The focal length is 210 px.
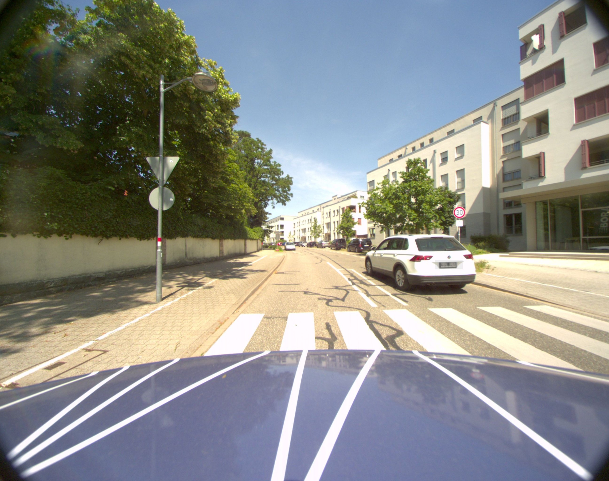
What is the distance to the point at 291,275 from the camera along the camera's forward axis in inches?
405

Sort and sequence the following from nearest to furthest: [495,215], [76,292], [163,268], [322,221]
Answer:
[76,292], [163,268], [495,215], [322,221]

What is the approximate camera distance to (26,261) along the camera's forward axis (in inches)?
214

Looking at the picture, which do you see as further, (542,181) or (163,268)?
(542,181)

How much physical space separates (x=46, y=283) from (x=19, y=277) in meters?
0.55

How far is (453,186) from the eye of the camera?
1017 inches

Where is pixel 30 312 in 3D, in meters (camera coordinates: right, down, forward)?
(-6.42, 1.62, 4.99)

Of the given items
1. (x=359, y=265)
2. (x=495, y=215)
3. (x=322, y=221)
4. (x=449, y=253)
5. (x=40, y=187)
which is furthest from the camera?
(x=322, y=221)

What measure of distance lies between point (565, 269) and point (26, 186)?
63.1ft

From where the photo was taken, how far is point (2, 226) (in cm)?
488

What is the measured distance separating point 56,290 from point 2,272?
3.68 ft

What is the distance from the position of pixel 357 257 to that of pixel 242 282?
1295 cm

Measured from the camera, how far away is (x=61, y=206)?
19.2 ft

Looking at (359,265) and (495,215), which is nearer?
(359,265)

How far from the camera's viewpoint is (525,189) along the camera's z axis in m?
15.2

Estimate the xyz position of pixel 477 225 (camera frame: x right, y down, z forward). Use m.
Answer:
(18.93, -1.95, 23.58)

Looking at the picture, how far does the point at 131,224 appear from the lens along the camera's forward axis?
7882 millimetres

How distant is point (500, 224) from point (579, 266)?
1569cm

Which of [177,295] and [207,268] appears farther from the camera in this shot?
[207,268]

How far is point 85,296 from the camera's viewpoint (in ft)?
20.2

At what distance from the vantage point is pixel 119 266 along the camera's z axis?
305 inches

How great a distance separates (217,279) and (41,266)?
4.62 metres

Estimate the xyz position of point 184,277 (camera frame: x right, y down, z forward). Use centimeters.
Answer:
(-513, 145, 907)
